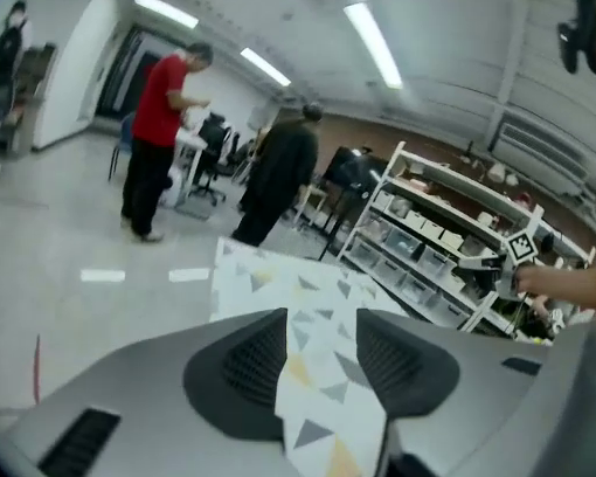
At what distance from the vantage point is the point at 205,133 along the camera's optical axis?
216.7cm

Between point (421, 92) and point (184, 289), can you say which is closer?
point (184, 289)

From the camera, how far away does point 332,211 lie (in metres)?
3.126

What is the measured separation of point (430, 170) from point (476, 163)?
649mm

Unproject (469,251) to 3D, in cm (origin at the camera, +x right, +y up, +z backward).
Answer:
(197.4, -20.0, -151.3)

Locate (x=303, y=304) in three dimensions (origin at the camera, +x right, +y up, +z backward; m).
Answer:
(0.013, -0.195, -0.507)

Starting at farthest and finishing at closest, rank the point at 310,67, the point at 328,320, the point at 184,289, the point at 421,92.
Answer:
the point at 310,67
the point at 421,92
the point at 184,289
the point at 328,320

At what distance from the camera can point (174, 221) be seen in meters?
1.658

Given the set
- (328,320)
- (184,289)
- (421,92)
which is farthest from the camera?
(421,92)

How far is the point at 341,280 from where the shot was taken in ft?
2.384

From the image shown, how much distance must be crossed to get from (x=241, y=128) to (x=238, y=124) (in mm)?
123

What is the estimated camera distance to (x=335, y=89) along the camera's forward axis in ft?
9.878

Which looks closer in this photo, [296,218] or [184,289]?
[184,289]

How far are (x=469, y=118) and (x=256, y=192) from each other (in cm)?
308.4

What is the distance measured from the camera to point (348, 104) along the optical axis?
329.5 cm

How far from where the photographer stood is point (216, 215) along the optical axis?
7.242 ft

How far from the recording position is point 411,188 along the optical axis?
193.8 cm

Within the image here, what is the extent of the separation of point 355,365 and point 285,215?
10.244ft

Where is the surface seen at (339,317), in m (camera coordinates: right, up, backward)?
(0.123, -0.245, -0.514)

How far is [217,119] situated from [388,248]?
304.1 centimetres

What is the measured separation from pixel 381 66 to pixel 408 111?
1.476 m

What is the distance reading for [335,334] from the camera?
0.446m

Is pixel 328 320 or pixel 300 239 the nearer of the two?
pixel 328 320
